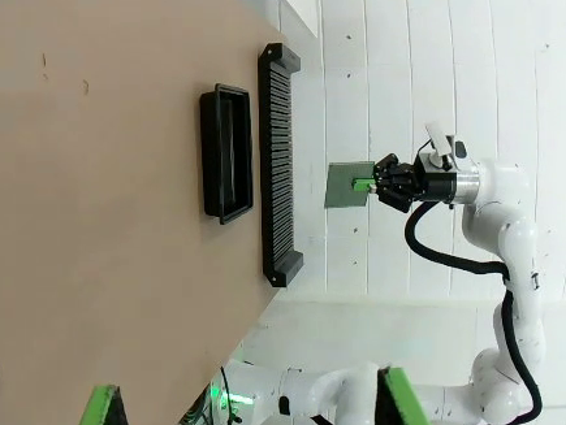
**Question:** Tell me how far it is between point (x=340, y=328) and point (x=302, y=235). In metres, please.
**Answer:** Around 0.464 metres.

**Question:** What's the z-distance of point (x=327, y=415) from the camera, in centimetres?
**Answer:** Around 103.3 centimetres.

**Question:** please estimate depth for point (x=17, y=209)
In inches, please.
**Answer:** Around 11.6 inches.

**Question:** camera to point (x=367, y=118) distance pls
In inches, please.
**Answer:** Around 80.4 inches.

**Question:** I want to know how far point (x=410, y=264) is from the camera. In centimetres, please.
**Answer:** Around 205.9 centimetres.

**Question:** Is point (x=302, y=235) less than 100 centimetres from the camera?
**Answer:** Nope.

